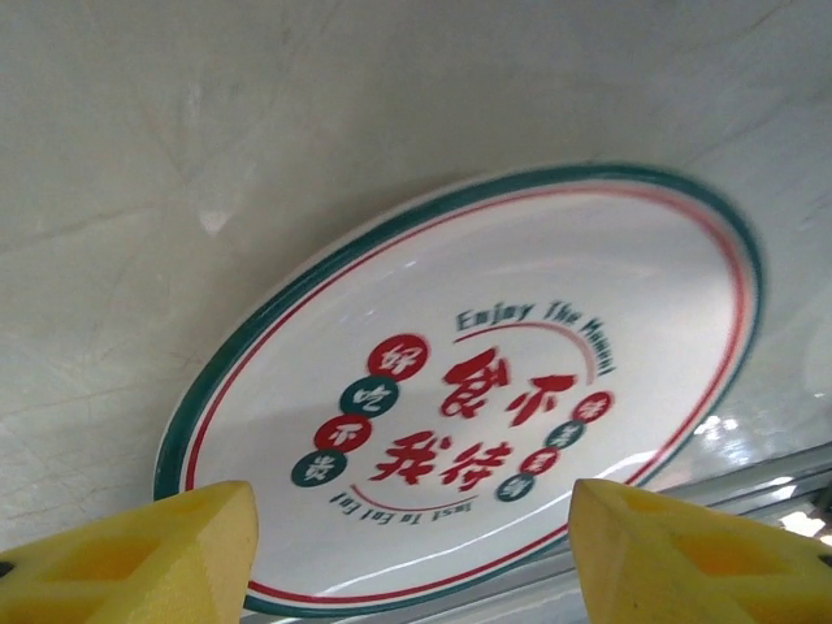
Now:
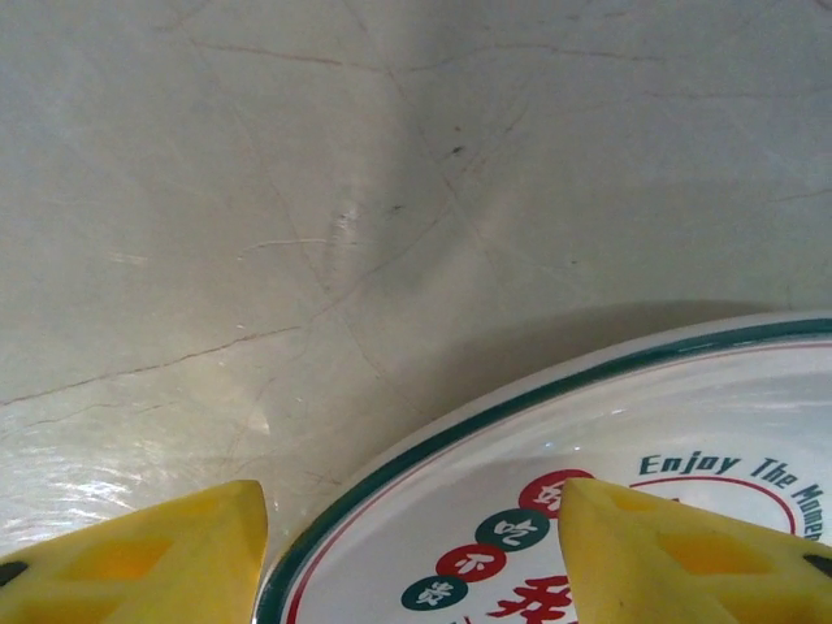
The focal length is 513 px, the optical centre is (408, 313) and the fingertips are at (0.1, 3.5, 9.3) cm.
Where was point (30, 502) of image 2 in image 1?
out of view
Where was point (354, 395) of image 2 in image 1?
[211, 272]
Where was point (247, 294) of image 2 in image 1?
[102, 173]
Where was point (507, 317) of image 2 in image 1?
[340, 192]
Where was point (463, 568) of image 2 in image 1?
[337, 440]
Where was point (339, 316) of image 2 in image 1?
[192, 192]
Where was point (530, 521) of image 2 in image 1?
[382, 386]
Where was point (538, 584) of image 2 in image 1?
[405, 443]
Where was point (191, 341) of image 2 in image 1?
[48, 221]
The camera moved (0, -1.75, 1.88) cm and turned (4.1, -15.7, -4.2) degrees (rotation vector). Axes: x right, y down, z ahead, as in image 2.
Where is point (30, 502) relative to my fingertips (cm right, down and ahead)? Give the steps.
In image 1: out of view, so can't triangulate
Depth by eye ≈ 10.2 cm
Right of the camera = (x − centre x) × depth ÷ focal length = (30 − 408) × 10.2 ÷ 513 = -7.5 cm
Down from the camera = (y − centre y) × depth ÷ focal length = (502 − 313) × 10.2 ÷ 513 = 3.8 cm
From the fingertips = (right, down, depth) − fingertips = (-7.5, 3.8, 10.2) − (0.1, 3.5, 9.3) = (-7.6, 0.3, 0.9) cm
If I closed now, would that point be between the fingertips? no
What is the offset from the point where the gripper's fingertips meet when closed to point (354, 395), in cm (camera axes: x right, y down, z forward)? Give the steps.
In image 1: (211, 272)
Lens distortion: small
Corrected for the turn = (211, 272) rotated by (-4.1, 15.7, 4.2) degrees = (363, 302)
Shift in y = 302 − 395 = -93 px
Pixels from centre = 302 − 313 = -11 px
Depth = (focal length × move down − pixels from centre × move ahead) ÷ shift = (513 × (-1.75) − (-11) × 1.88) ÷ (-93) = (-897.75 − (-20.68)) ÷ (-93) = -877.07 ÷ (-93) = 9.4 cm
Right of the camera = (x − centre x) × depth ÷ focal length = (354 − 408) × 9.4 ÷ 513 = -1.0 cm
Down from the camera = (y − centre y) × depth ÷ focal length = (395 − 313) × 9.4 ÷ 513 = 1.5 cm
From the fingertips = (right, down, depth) − fingertips = (-1.0, 1.5, 9.4) − (0.1, 3.5, 9.3) = (-1.1, -2.0, 0.1) cm
If I closed now, would that point be between the fingertips? maybe
